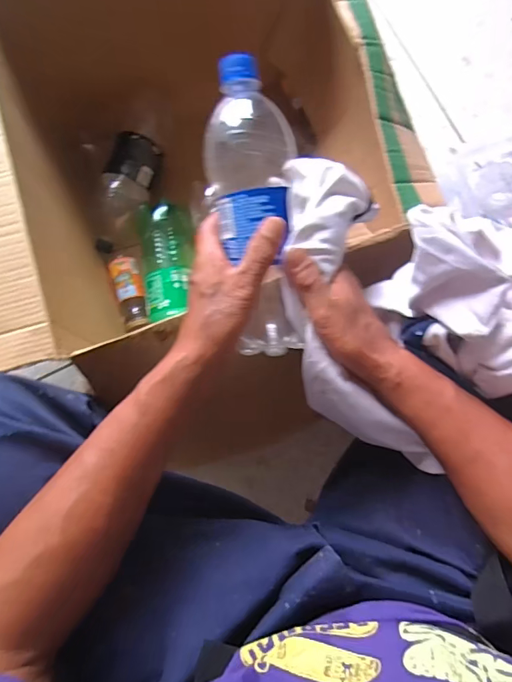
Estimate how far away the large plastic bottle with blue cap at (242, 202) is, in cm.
38.2
